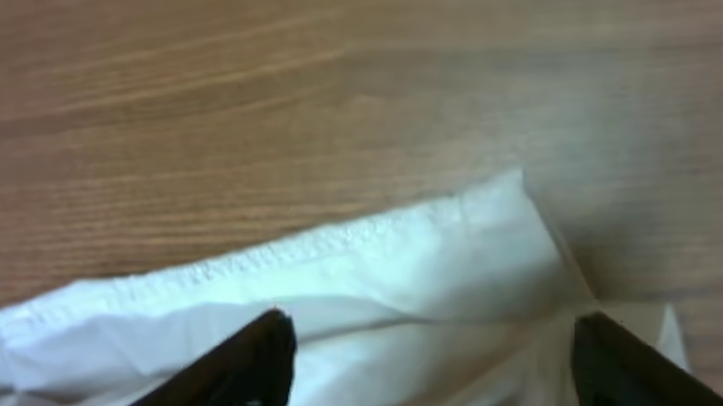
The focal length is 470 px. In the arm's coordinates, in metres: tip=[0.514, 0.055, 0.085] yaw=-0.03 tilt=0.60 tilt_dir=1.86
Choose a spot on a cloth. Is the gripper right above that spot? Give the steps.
Cloth: at (431, 291)
Spot straight below the gripper: (479, 286)
Gap right in the picture ≈ -0.019 m
Gap up in the picture ≈ -0.003 m
Picture right, in the arm's axes = (cos(yaw), sin(yaw)) = (cos(-0.03), sin(-0.03)) = (1.000, -0.030)
Picture up, in the arm's axes = (-sin(yaw), cos(yaw)) = (0.030, 1.000)
Move = gap right × picture right + gap up × picture up = -0.019 × (1.000, -0.030) + (-0.003) × (0.030, 1.000) = (-0.019, -0.002) m
New position = tip + move = (0.514, 0.055) + (-0.019, -0.002) = (0.495, 0.053) m
Length of the move = √((-0.019)² + (-0.002)²) = 0.019 m
Lined up (within 0.02 m)? 0.019 < 0.02, so yes
